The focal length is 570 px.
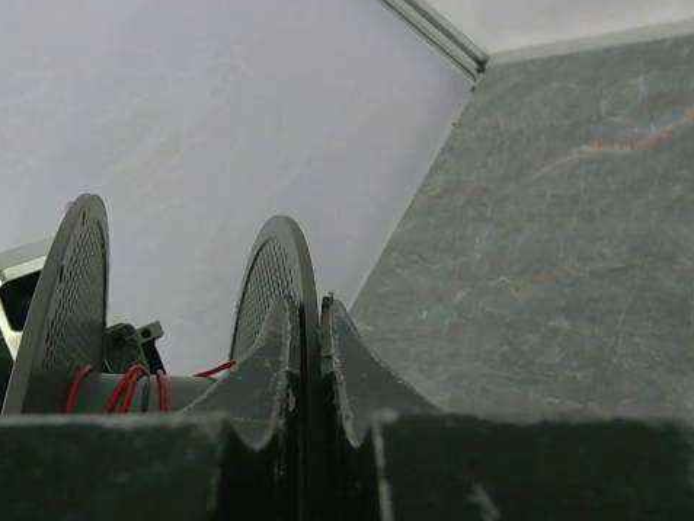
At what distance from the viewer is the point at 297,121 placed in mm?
749

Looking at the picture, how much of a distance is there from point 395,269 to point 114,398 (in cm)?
56.5

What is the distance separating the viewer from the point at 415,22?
0.764 meters

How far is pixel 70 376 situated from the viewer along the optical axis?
13.7cm

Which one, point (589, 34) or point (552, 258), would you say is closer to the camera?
point (552, 258)

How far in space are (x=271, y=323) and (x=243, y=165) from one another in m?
0.638

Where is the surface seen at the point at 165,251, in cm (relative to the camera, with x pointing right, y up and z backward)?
(-23.4, 1.2, -72.1)

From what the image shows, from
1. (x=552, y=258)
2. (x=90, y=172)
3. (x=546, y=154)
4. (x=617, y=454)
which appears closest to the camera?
(x=617, y=454)

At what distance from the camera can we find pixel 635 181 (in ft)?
1.556

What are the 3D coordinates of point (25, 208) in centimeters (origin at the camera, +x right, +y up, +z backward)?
(-37.8, 6.1, -64.6)

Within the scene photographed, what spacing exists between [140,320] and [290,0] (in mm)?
454

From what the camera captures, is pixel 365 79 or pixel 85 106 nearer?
pixel 85 106

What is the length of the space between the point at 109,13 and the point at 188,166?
7.75 inches

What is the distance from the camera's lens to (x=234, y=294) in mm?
769

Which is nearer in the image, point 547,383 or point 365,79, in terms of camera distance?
point 547,383

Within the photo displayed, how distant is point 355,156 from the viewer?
79.1 centimetres

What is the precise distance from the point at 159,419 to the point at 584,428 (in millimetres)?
25

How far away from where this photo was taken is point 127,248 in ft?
2.300

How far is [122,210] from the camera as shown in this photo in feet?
2.261

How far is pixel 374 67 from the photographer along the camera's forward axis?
77.3cm

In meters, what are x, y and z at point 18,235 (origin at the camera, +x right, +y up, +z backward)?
(-0.388, 0.030, -0.649)

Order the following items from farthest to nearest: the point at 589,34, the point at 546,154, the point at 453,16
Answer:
the point at 453,16 > the point at 589,34 > the point at 546,154

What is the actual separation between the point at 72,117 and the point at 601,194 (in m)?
0.571
